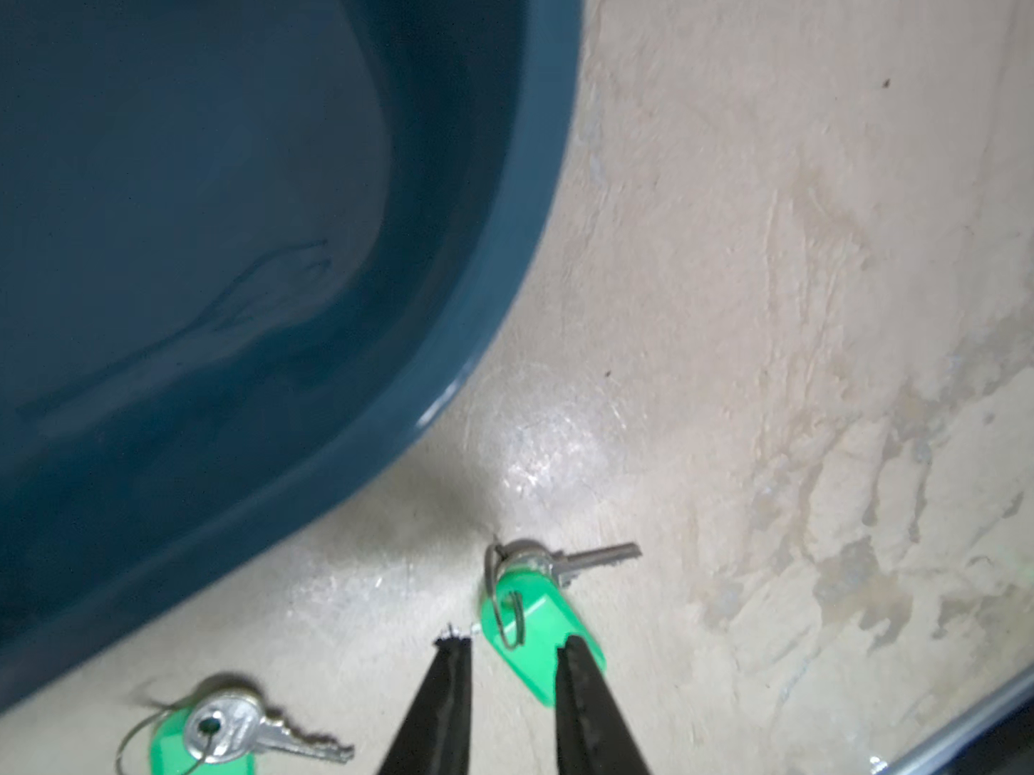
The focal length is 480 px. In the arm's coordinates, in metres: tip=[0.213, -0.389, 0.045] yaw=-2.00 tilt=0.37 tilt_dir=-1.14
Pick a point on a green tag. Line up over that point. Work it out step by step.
Green tag: at (550, 620)
Spot straight below the gripper: (496, 594)
Offset right in the picture ≈ 0.013 m
Offset up in the picture ≈ -0.009 m
Picture right, in the arm's axes = (cos(yaw), sin(yaw)) = (cos(-2.00), sin(-2.00)) = (-0.416, -0.909)
Picture up, in the arm's axes = (-sin(yaw), cos(yaw)) = (0.909, -0.416)
Move = offset right × picture right + offset up × picture up = 0.013 × (-0.416, -0.909) + (-0.009) × (0.909, -0.416) = (-0.014, -0.008) m
Target = tip + move = (0.213, -0.389) + (-0.014, -0.008) = (0.199, -0.397) m
Distance to move = √((-0.014)² + (-0.008)²) = 0.016 m
Lined up before the move (within 0.02 m)? 0.016 < 0.02, so yes
